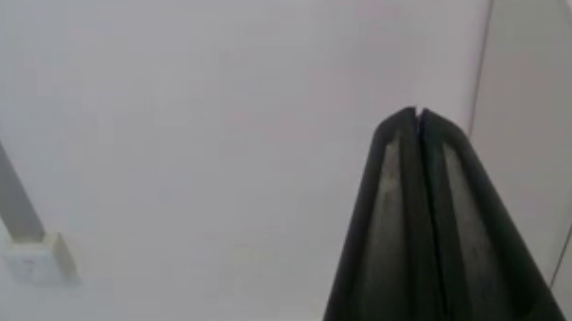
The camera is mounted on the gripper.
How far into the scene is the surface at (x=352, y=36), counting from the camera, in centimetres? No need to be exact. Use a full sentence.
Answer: The distance between the lens and the surface at (x=352, y=36) is 62 centimetres.
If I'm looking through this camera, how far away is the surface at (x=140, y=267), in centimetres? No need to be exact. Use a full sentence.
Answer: The depth of the surface at (x=140, y=267) is 87 centimetres.
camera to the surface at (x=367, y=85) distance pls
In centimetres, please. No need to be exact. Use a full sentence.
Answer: The z-distance from the camera to the surface at (x=367, y=85) is 65 centimetres.
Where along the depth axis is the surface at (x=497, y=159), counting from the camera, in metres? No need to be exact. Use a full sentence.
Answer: Relative to the camera, the surface at (x=497, y=159) sits at a depth of 0.56 metres.
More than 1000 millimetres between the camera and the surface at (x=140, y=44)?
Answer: No
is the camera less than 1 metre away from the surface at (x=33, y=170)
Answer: Yes
